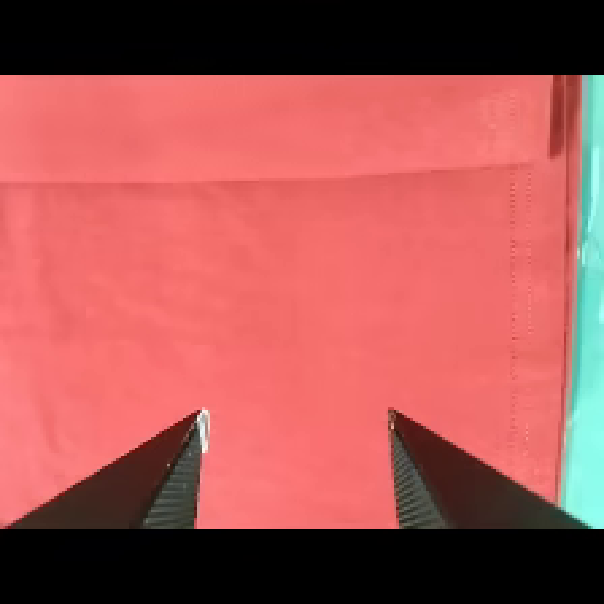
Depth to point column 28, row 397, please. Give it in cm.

~41.1 centimeters

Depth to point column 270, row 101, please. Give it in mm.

~305 millimeters

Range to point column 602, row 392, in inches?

~11.1 inches

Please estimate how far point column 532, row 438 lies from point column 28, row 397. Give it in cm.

~30.7 centimeters

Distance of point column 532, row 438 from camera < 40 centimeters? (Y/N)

Y

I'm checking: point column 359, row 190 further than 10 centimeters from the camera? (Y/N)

Y

